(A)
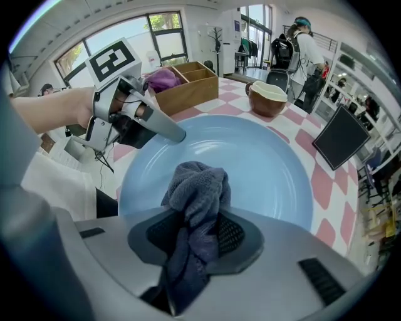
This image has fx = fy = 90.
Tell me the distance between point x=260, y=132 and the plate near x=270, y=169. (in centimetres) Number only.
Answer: 6.2
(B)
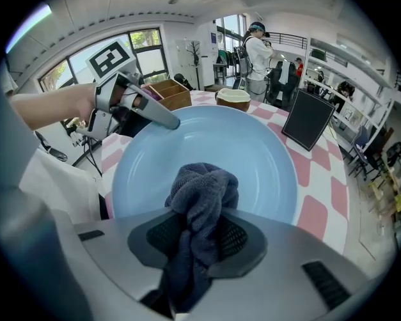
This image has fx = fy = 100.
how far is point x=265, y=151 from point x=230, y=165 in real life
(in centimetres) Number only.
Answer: 5.8
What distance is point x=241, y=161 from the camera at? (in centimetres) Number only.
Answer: 14.7
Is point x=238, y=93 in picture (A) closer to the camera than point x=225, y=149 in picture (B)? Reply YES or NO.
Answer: NO
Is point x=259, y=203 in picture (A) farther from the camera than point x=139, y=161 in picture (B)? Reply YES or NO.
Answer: NO
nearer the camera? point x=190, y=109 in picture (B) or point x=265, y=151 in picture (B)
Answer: point x=265, y=151 in picture (B)
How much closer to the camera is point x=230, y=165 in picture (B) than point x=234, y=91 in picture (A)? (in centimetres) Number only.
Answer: 16.6
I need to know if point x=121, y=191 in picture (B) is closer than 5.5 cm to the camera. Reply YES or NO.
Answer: NO
